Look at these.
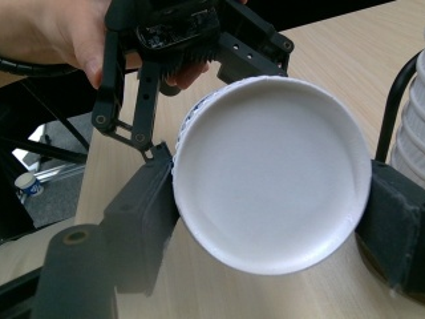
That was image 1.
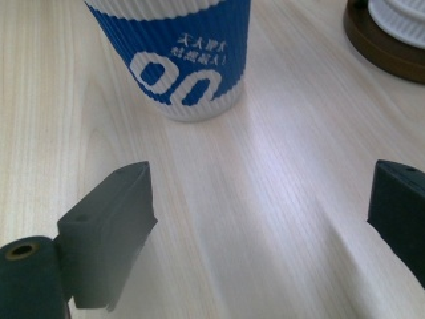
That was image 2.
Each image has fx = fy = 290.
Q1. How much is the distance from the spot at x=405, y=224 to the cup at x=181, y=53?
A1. Around 100 mm.

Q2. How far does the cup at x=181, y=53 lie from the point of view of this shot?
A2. Around 120 mm.

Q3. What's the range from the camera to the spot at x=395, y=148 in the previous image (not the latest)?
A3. Around 163 mm.

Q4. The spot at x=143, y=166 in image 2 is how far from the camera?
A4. Around 94 mm.

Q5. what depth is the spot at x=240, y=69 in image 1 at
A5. Around 187 mm.

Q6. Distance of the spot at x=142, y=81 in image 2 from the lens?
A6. Around 141 mm.

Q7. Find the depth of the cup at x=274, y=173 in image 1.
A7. Around 84 mm.

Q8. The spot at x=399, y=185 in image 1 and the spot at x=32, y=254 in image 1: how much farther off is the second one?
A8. Around 294 mm.

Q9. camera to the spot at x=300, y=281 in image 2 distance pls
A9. Around 115 mm.

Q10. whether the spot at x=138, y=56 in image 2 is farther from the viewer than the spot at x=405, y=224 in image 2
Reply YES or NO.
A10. YES.

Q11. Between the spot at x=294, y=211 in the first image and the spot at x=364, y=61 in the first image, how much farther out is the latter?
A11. Around 300 mm.

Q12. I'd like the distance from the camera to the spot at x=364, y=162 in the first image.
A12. Around 81 mm.

